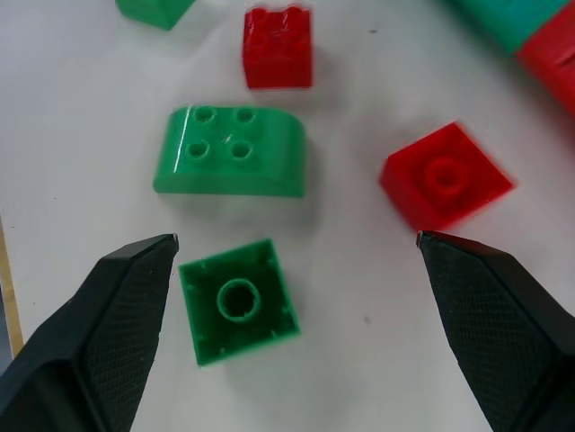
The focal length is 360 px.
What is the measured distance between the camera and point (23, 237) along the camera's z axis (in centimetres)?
16.0

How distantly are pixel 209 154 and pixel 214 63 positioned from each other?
77 mm

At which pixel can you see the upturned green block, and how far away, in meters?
(237, 301), 0.120 meters

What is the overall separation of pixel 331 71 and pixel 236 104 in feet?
0.17

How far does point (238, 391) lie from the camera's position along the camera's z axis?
0.13m

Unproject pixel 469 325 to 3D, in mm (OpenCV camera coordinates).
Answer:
(41, 24, 77)

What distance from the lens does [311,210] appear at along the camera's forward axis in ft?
0.51

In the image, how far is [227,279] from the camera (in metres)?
0.12

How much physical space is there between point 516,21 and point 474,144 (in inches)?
2.56

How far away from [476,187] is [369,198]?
0.04 metres

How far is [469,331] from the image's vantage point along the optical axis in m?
0.08

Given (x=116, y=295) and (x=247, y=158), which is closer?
(x=116, y=295)

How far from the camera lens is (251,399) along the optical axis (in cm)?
12.9

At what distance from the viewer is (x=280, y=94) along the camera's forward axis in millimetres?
175

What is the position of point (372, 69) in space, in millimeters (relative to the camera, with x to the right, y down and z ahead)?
(47, -75, 180)

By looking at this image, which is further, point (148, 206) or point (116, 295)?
point (148, 206)

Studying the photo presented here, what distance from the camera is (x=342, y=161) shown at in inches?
6.42

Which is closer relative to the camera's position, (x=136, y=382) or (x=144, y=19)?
(x=136, y=382)
